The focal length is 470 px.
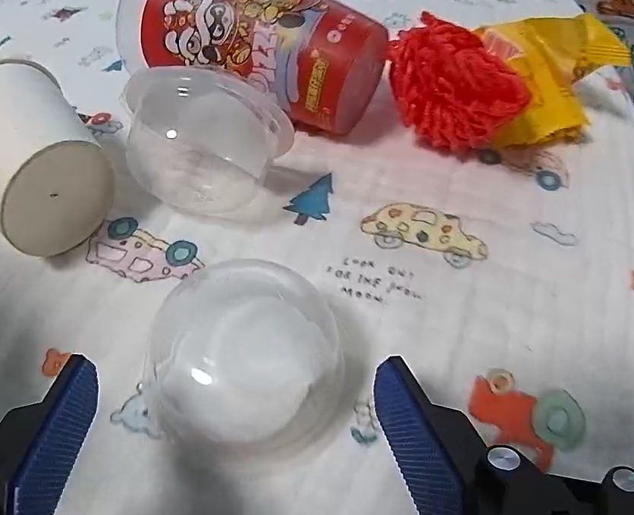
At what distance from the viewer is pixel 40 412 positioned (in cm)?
8.1

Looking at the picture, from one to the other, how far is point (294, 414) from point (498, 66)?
0.532 ft

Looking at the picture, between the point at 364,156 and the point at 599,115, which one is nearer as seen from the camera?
the point at 364,156

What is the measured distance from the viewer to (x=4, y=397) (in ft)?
0.448

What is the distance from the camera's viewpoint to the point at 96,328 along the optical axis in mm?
156

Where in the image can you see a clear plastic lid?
(209, 147)

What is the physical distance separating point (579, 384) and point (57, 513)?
17.6cm

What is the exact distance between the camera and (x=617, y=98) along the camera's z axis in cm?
24.3

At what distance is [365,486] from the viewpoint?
0.125 meters

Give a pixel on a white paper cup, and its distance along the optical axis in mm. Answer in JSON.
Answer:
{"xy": [20, 155], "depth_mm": 138}

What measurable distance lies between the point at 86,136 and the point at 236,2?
88 mm

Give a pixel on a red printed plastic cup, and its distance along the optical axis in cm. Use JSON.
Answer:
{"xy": [255, 33], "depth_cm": 18.1}

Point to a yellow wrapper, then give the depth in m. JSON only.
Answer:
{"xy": [550, 71], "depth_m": 0.216}

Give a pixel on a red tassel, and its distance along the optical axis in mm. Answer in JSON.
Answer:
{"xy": [456, 94], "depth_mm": 174}

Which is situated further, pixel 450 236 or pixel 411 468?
pixel 450 236

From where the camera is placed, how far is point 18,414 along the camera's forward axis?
0.079 meters

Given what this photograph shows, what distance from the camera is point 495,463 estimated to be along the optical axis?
0.255 feet

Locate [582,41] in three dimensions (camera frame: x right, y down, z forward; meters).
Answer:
(0.143, -0.107, 0.196)

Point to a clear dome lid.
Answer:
(247, 359)

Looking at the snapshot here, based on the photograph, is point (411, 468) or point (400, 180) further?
point (400, 180)

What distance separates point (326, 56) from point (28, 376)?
17.0 centimetres

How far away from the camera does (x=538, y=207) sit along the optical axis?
18.8cm

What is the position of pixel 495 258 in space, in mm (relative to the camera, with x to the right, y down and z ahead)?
(70, 1, 173)
